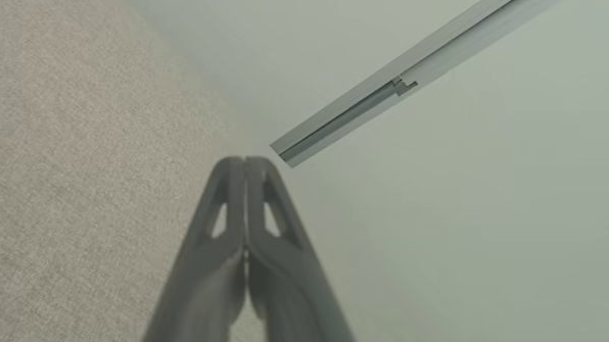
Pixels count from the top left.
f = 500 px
So how far away from us is point [410, 186] in this picture?
36.1 inches.

What depth would a depth sensor at the camera report for point [371, 56]?
29.8 inches.

How much is the distance from point [371, 56] to point [116, 103]?
21.3 inches.

How far does the camera sit from point [301, 105]?
31.4 inches.

Point [541, 117] is how far from the camera?
33.6 inches.

Estimate the camera's range to point [116, 103].
10.8 inches.

Estimate how far from the lens point [475, 7] is.
28.8 inches.

If I drew a straight line from point [541, 117] to point [410, 186], how long would it be?
9.4 inches.

